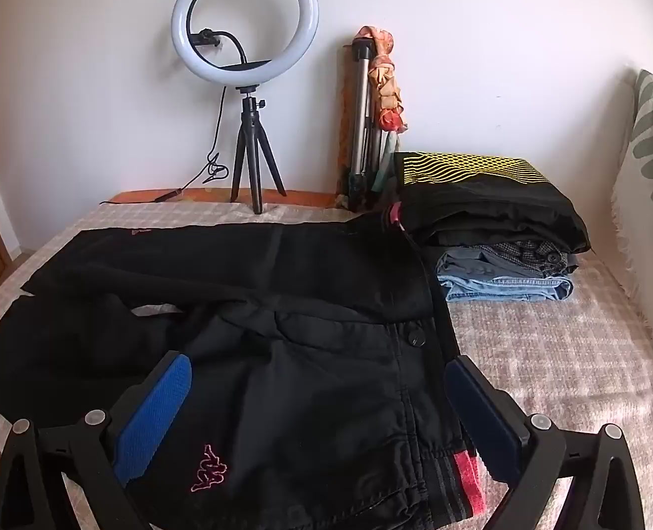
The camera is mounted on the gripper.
Input: Estimate the distance between the camera and pixel (x=215, y=52). (Unit: centimetres)
Output: 45.4 centimeters
Input: From the camera's viewpoint, is pixel (x=467, y=460) closer in than pixel (x=422, y=167)?
Output: Yes
Input: Which lies at the greater depth: pixel (x=149, y=483) or pixel (x=493, y=136)?
Output: Pixel (x=493, y=136)
Input: How far back from the lens is pixel (x=378, y=482) (centimetres)?
Output: 18.5 centimeters
